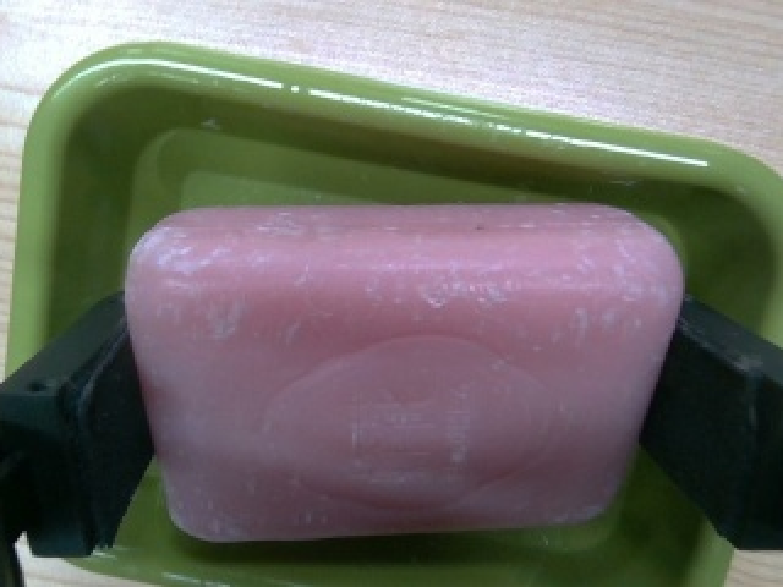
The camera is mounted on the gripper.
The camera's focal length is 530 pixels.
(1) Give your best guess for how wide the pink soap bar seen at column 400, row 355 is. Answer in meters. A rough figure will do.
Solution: 0.05 m
